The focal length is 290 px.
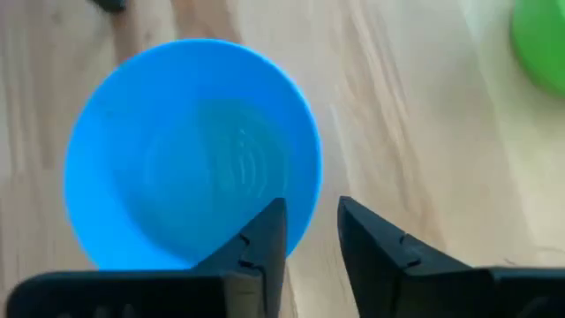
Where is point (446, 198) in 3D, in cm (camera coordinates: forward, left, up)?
(15.9, -8.8, -2.1)

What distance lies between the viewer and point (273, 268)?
6.9 cm

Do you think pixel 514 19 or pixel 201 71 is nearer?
pixel 201 71

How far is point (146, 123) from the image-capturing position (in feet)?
0.498

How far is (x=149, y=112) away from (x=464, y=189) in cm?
17.7

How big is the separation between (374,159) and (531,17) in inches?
4.45

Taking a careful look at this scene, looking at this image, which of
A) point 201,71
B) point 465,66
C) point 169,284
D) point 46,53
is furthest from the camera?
point 46,53

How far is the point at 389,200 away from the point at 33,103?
235 millimetres

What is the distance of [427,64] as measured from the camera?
16.9 cm

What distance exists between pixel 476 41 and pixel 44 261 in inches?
11.54

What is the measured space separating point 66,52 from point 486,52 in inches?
10.53

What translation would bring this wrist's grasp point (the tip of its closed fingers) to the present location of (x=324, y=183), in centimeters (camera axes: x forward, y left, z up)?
(5.6, -1.0, 0.5)

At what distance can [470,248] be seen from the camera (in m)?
0.155

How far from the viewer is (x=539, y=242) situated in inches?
5.99

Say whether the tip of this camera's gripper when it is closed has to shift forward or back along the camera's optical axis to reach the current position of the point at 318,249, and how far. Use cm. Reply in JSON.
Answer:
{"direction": "forward", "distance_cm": 5.2}

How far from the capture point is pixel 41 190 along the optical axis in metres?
0.179

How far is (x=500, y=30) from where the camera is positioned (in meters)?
0.168

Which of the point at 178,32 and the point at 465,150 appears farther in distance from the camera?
the point at 178,32

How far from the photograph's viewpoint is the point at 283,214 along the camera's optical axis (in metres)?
0.088

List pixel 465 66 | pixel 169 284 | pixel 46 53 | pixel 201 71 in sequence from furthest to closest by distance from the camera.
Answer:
pixel 46 53 → pixel 465 66 → pixel 201 71 → pixel 169 284

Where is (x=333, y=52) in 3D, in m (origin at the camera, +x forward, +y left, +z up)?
(0.175, -0.028, 0.066)

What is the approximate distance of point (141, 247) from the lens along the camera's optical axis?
0.464 feet

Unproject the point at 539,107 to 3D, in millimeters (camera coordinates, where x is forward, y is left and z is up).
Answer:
(161, -143, 30)

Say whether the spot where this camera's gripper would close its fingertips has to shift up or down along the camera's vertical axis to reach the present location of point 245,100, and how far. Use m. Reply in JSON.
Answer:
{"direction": "up", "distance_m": 0.052}

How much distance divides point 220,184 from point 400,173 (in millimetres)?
103

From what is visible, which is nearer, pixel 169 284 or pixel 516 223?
pixel 169 284

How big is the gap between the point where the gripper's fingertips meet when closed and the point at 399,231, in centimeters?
3.9
